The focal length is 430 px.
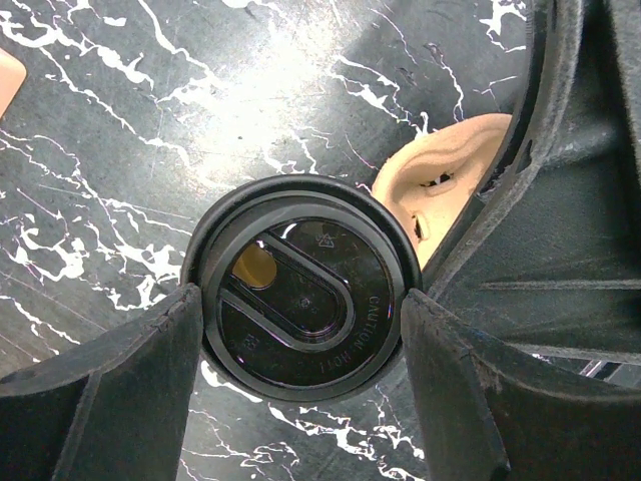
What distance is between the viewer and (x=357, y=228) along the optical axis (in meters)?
0.15

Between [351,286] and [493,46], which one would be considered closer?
[351,286]

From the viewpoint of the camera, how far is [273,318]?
0.487ft

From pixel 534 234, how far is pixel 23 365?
293mm

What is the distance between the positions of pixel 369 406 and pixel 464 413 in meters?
0.22

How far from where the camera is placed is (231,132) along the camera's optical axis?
25.5 cm

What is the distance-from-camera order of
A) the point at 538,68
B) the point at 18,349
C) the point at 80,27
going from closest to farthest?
1. the point at 538,68
2. the point at 80,27
3. the point at 18,349

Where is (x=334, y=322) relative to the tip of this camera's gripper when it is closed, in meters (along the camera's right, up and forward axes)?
(0.011, -0.009, 0.002)

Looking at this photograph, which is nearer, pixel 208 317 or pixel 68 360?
pixel 68 360

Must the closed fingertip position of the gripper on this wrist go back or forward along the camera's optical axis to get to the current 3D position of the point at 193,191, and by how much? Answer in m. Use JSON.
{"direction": "forward", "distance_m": 0.109}

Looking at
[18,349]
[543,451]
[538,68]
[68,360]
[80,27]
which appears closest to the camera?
[543,451]

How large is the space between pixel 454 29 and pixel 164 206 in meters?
0.20

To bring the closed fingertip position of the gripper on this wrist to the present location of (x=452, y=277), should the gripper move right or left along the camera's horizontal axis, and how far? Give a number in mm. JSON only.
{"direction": "right", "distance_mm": 48}

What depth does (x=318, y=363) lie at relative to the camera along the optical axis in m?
0.15

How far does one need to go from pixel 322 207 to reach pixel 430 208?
5.68 inches

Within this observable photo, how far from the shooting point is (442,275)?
13.9 centimetres

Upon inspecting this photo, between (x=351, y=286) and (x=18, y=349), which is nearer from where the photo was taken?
(x=351, y=286)

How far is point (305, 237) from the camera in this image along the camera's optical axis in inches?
5.73

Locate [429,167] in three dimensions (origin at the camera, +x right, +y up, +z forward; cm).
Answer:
(5.8, 3.9, 23.3)

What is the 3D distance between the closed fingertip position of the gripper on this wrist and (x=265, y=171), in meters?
0.13

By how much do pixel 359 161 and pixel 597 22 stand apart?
0.18m

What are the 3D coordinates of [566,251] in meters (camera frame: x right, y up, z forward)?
(0.069, -0.003, 0.122)

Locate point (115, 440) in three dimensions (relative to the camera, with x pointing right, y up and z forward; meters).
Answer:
(-0.039, -0.038, 0.080)

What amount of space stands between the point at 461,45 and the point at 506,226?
18.2 centimetres

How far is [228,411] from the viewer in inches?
11.16

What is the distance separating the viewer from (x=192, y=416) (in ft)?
0.92

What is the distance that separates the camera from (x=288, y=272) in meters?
0.15
